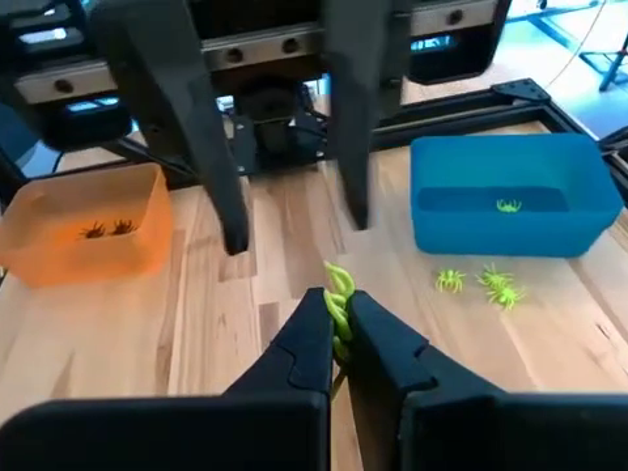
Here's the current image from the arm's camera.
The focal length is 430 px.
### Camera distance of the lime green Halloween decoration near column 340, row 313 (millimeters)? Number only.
91

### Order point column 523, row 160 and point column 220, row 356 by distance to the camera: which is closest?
point column 220, row 356

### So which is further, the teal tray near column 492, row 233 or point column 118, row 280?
point column 118, row 280

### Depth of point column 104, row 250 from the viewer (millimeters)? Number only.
451

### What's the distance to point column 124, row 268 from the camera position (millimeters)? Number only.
475

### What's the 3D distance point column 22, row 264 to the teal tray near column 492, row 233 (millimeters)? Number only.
498

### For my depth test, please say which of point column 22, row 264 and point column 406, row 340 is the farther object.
point column 22, row 264

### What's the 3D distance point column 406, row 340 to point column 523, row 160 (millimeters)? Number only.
473

